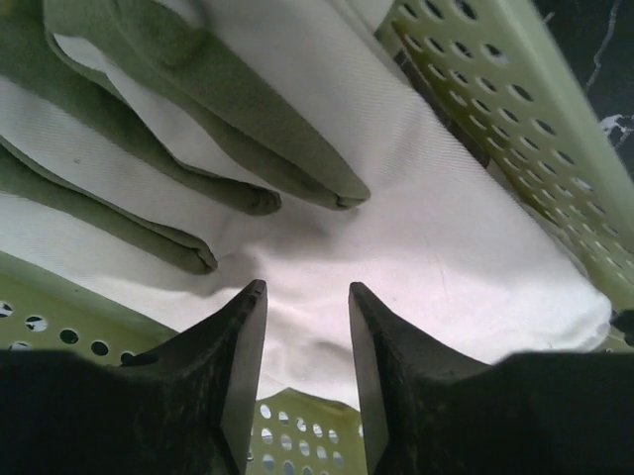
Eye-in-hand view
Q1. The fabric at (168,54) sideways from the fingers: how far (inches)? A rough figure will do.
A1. 1 in to the left.

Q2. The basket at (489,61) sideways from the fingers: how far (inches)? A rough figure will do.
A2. 2 in to the right.

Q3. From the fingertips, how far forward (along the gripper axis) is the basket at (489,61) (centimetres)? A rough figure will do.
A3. 2 cm.

